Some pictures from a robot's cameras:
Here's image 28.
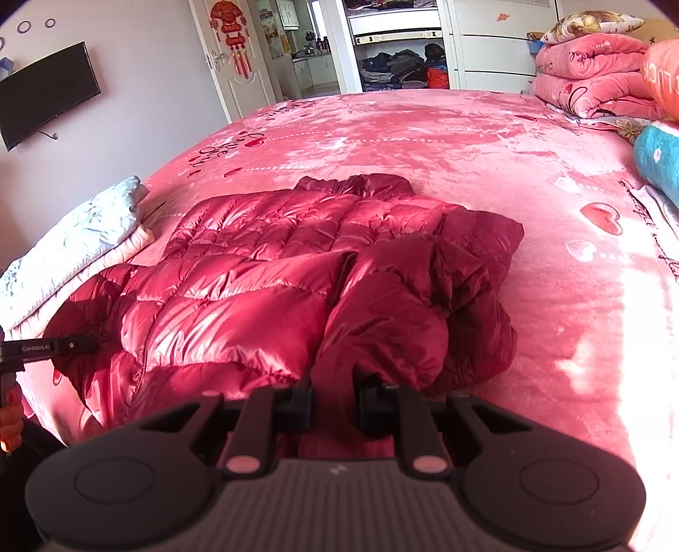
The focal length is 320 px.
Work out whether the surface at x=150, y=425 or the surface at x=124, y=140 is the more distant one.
The surface at x=124, y=140.
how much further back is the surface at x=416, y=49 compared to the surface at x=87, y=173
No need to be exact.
0.6 metres.
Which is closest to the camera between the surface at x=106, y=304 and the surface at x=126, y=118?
The surface at x=106, y=304.
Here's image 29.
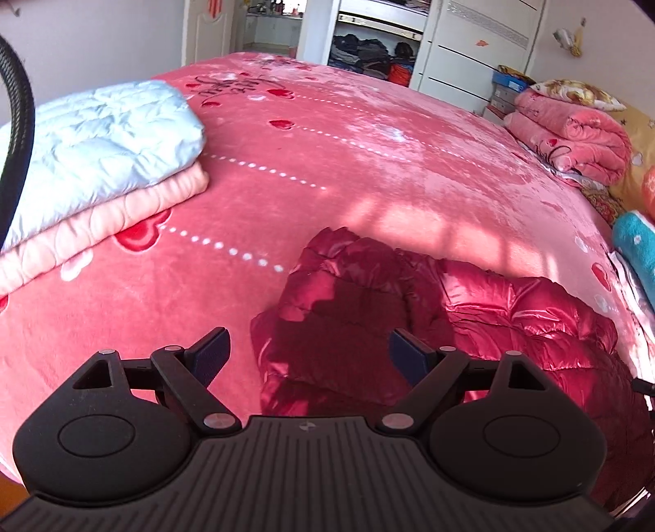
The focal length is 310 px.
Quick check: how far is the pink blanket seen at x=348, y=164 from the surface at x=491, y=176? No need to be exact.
0.4 metres.
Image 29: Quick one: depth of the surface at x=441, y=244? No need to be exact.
0.3 metres.
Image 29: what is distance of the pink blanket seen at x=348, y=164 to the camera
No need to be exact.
0.4 metres.
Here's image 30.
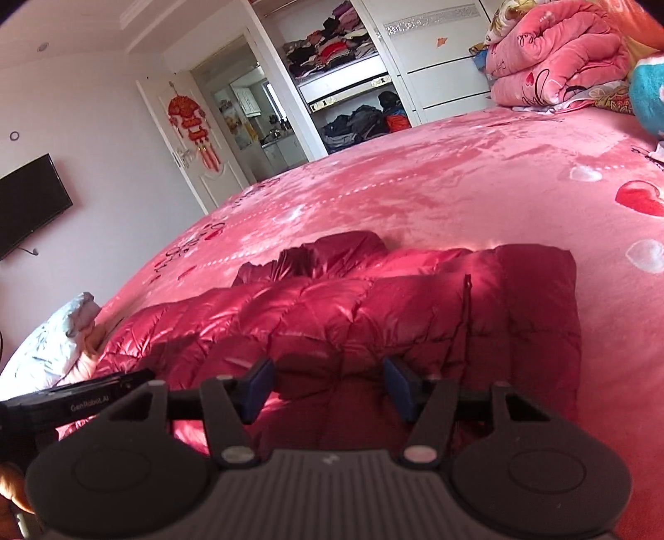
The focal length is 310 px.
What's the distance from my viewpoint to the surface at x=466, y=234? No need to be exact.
0.3 metres.
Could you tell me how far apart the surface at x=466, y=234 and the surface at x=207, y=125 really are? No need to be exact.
3.0 metres.
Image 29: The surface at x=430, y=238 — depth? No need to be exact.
0.3 metres.
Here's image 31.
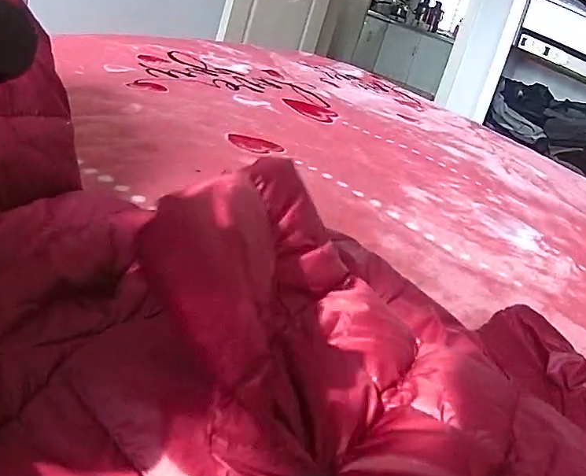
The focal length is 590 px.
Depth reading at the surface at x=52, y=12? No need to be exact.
1.7 metres.
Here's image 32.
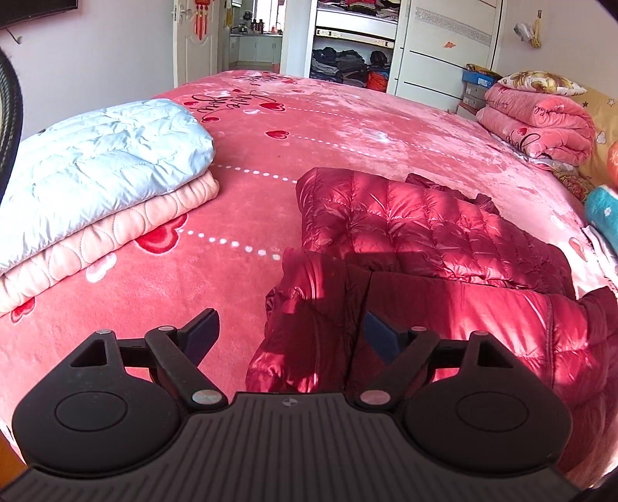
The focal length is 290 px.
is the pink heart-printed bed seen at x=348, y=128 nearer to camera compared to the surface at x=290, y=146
No.
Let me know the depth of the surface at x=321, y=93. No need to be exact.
1.0 metres.
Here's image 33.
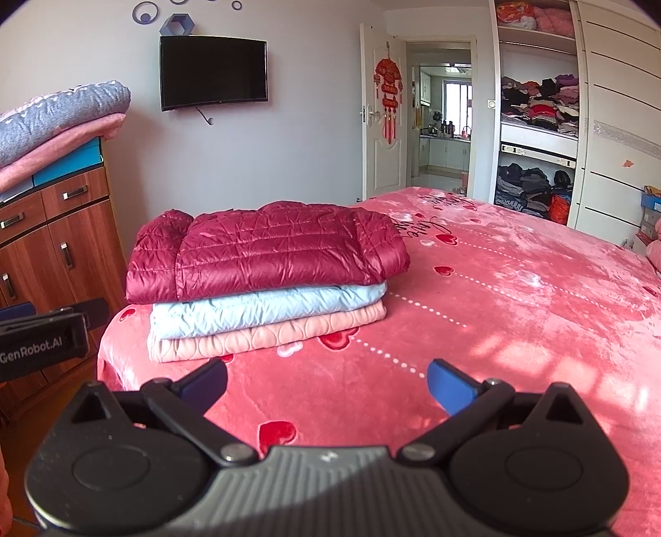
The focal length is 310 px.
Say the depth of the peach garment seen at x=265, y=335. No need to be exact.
0.5 metres.
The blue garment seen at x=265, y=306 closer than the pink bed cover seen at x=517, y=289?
Yes.
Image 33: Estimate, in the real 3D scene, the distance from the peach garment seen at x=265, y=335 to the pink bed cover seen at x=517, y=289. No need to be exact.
0.6 metres.
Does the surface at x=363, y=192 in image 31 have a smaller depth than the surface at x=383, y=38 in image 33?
Yes.
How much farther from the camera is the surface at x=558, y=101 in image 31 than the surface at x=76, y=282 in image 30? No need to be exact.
0.9 metres.
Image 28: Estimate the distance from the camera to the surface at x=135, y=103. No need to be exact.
1.4 metres.
